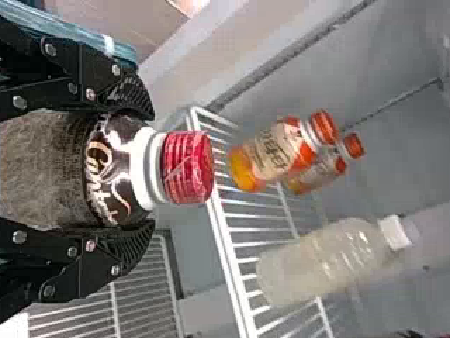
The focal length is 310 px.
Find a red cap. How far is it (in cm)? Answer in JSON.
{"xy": [187, 157], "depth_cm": 15.5}
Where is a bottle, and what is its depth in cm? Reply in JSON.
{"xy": [279, 152], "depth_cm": 33.7}
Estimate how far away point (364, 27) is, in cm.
35.1
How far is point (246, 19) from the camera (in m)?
0.290
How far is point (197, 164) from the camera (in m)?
0.156
